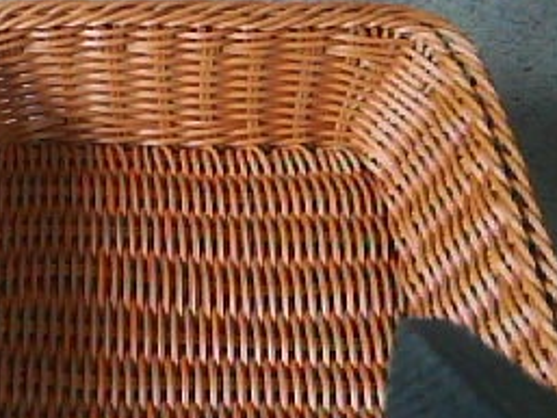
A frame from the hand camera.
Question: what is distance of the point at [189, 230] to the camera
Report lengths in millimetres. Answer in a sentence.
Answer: The point at [189, 230] appears at a camera distance of 446 mm.

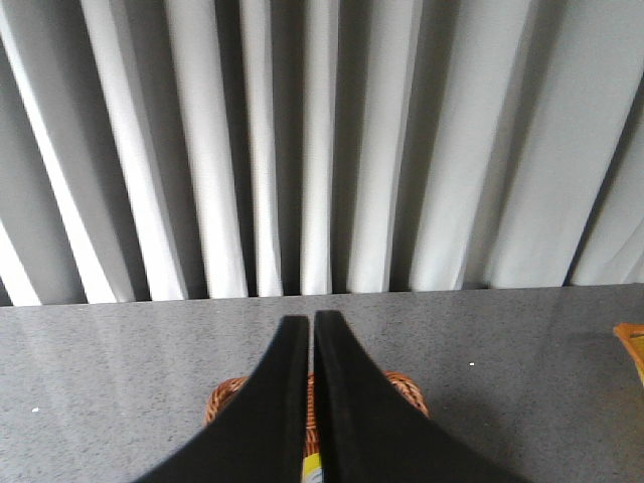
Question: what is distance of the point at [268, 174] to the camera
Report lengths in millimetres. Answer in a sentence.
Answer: The point at [268, 174] appears at a camera distance of 668 mm.

